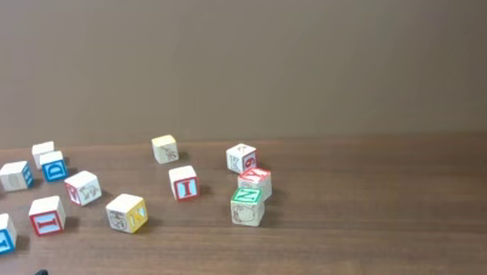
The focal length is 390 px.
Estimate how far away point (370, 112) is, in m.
0.601
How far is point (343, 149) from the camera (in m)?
0.574
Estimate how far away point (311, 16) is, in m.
0.546
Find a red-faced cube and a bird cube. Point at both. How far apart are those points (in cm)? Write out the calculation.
Red-faced cube: pixel (185, 184), depth ≈ 47.8 cm
Bird cube: pixel (126, 208), depth ≈ 42.3 cm
Gap across the image ≈ 6.0 cm
Depth gap = 47.8 - 42.3 = 5.5 cm
Total distance = √(gap across the image² + depth gap²) = √(6.0² + 5.5²) = 8.1 cm
